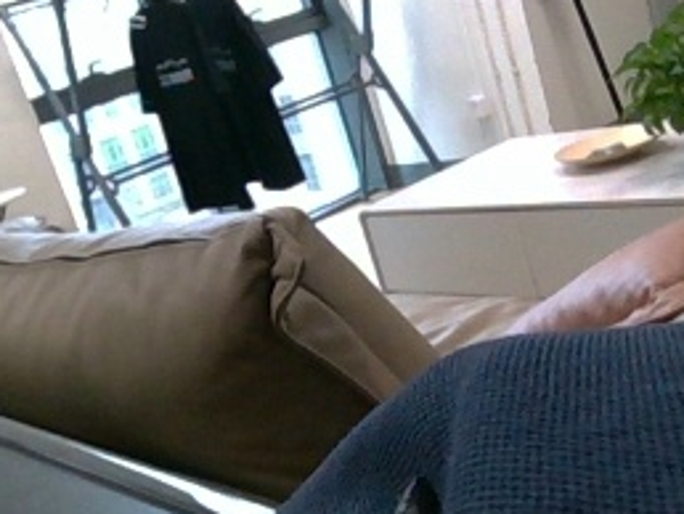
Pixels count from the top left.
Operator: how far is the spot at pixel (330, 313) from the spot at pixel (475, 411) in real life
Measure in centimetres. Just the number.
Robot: 57.8
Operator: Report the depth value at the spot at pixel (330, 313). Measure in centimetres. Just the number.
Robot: 67.2
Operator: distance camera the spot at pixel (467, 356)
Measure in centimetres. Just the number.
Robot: 10.7
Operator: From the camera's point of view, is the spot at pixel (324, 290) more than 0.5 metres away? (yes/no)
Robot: yes
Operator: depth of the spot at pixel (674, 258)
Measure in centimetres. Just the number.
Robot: 100.2
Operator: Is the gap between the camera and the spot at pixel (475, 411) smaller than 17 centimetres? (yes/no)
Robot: yes
